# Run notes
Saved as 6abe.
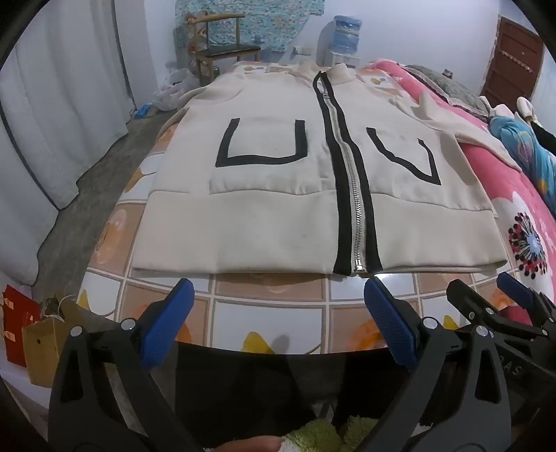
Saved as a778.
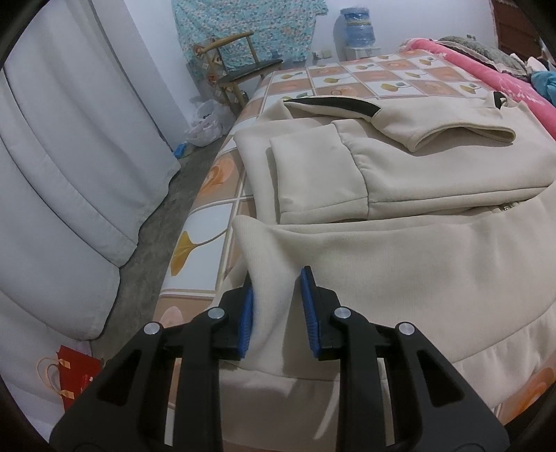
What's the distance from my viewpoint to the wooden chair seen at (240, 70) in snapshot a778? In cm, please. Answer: Around 130.8 cm.
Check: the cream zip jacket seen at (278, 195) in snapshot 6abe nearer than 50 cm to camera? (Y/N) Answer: Y
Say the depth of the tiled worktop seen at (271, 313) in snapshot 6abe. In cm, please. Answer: Roughly 17.0 cm from the viewpoint.
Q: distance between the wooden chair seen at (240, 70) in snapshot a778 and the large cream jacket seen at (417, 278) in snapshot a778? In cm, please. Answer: 173.6 cm
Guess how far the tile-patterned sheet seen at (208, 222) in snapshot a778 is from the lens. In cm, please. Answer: It's roughly 20.1 cm from the lens.
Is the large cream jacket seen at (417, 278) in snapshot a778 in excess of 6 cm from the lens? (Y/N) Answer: Y
